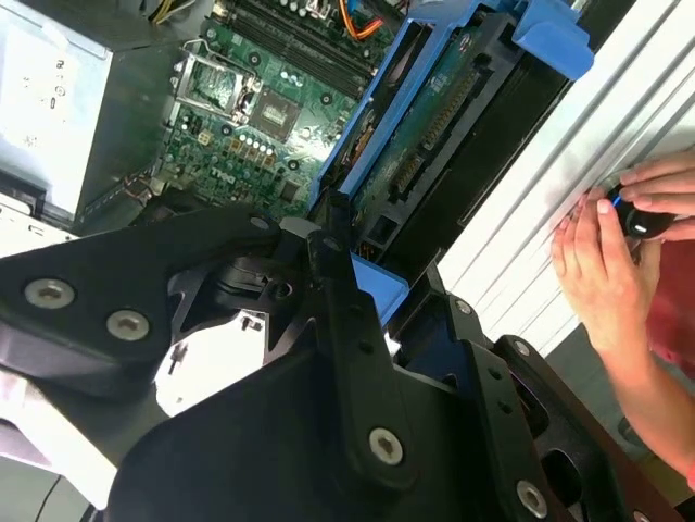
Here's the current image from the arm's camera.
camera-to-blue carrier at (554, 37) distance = 9.7 centimetres
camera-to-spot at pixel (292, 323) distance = 10.4 centimetres
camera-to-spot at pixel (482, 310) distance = 55.0 centimetres
